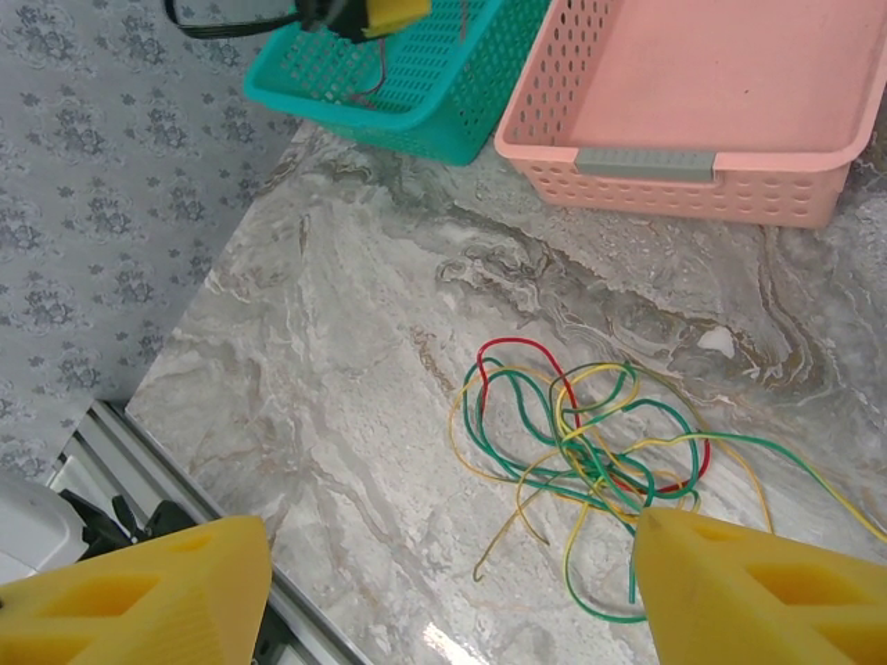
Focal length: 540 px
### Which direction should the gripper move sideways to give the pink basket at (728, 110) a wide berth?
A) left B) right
A

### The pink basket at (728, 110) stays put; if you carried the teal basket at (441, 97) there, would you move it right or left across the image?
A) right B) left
A

